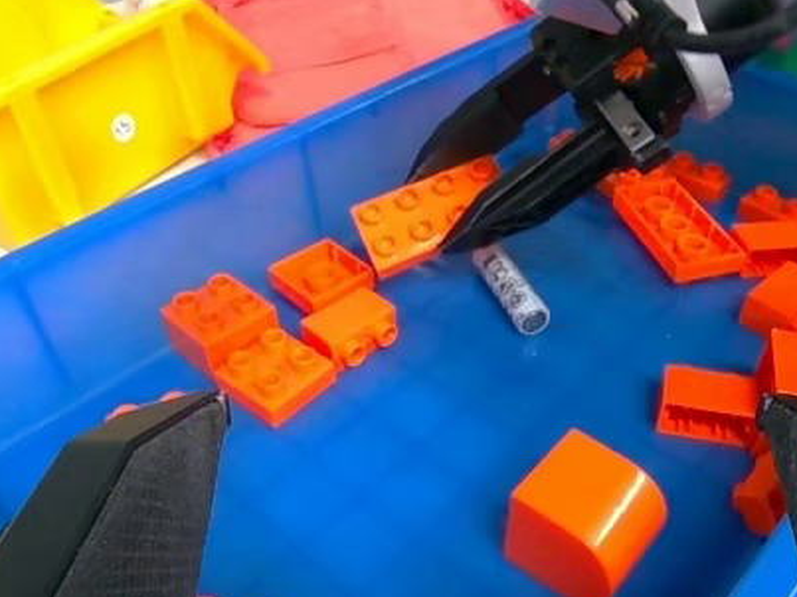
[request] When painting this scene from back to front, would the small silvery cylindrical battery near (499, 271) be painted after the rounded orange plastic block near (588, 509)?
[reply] No.
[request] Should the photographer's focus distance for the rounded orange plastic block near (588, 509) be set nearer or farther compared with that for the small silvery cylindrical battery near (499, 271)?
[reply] Nearer.
